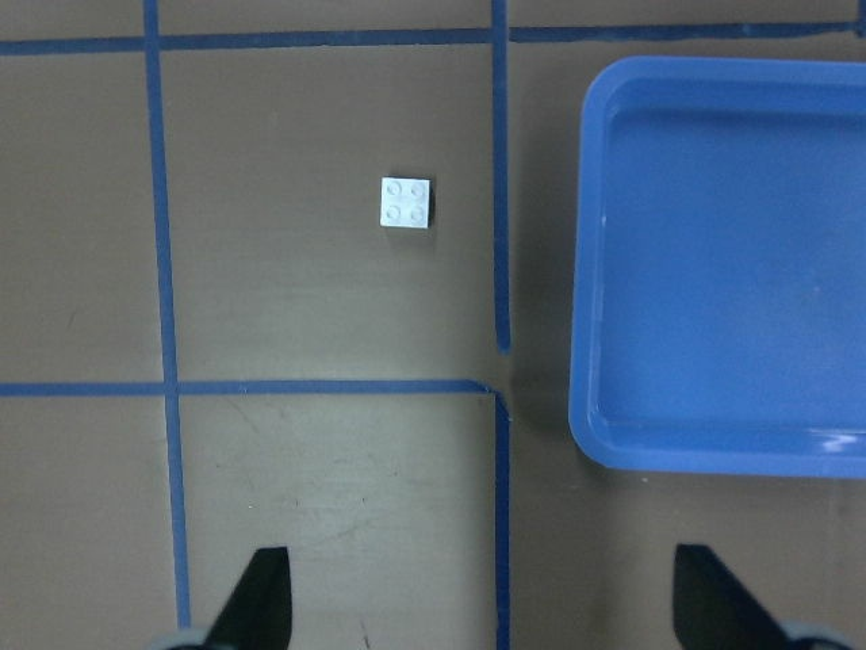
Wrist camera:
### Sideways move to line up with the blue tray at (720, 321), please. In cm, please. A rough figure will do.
Right 19 cm

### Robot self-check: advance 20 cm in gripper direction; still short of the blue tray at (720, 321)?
Yes

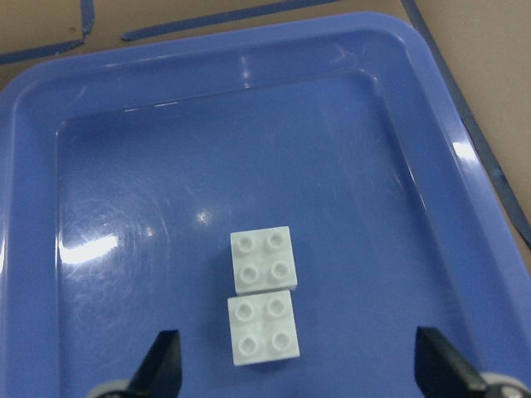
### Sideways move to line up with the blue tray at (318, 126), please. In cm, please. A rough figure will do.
Right 2 cm

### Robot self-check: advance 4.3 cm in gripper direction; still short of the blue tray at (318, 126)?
Yes

